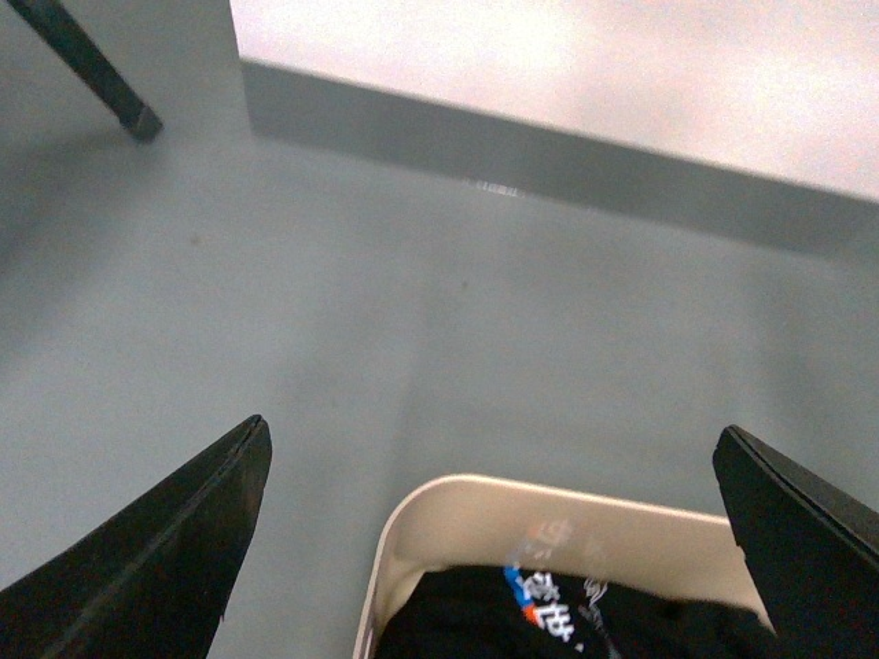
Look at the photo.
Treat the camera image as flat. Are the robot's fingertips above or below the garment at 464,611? above
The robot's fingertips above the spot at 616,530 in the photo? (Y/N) Y
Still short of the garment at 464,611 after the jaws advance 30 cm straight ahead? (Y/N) N
